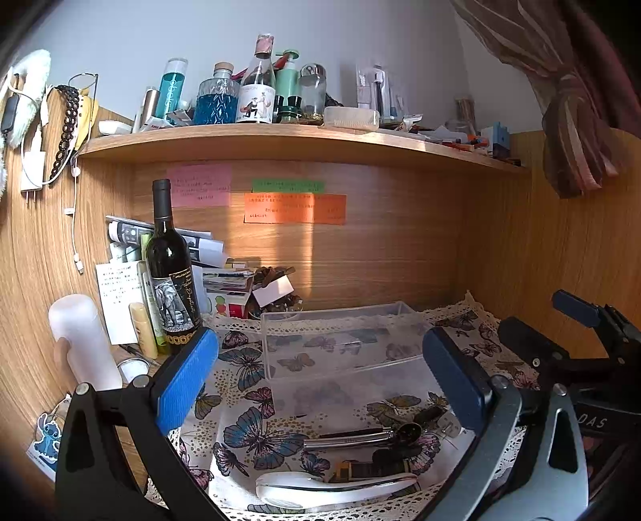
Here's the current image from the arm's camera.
The distance from the camera to the point at 364,437 is 0.225 m.
The point at 263,421 is at a depth of 0.243 m.
The camera depth at the point at 462,244 is 0.547 m.
The photo places the point at 387,224 at a depth of 0.522 m.
The distance between the lens and the point at 501,230 is 0.411 m.
